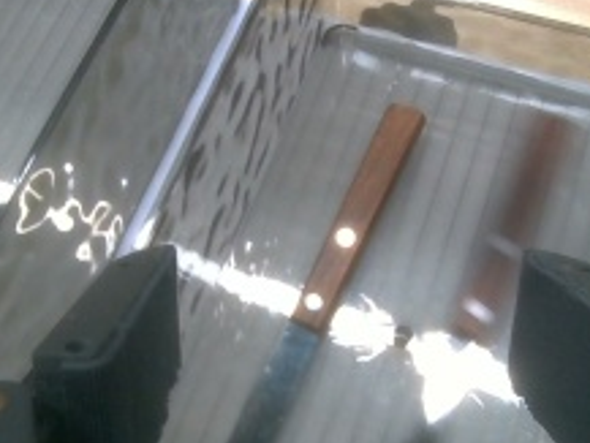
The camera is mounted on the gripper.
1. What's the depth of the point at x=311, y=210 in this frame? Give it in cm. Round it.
roughly 24 centimetres
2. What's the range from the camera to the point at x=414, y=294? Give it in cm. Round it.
roughly 23 centimetres
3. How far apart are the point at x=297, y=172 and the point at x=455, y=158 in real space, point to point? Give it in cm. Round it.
roughly 7 centimetres
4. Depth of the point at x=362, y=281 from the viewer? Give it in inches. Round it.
roughly 9 inches
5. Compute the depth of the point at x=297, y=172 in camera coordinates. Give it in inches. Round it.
roughly 10 inches
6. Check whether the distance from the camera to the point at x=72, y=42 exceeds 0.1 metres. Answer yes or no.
yes
